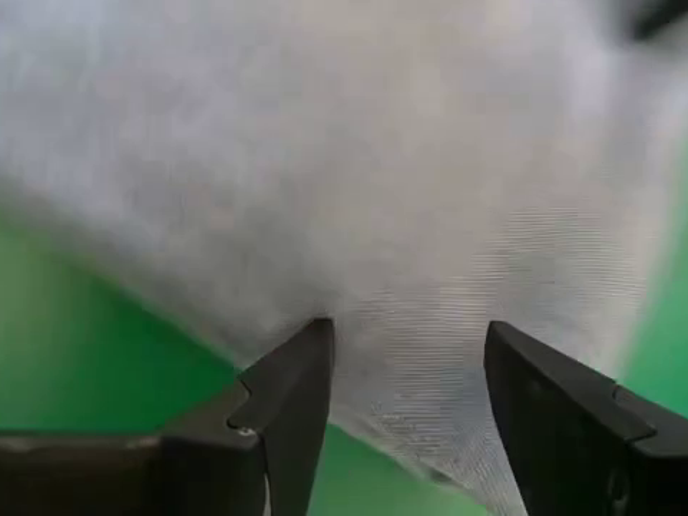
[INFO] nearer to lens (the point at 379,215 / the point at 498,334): the point at 498,334
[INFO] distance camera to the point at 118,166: 10.1 cm
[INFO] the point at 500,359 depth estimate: 9.1 cm
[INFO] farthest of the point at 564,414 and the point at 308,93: the point at 308,93
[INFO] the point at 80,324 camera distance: 9.9 cm
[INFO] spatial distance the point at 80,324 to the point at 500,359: 8.8 cm
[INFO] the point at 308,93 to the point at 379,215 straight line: 3.5 cm
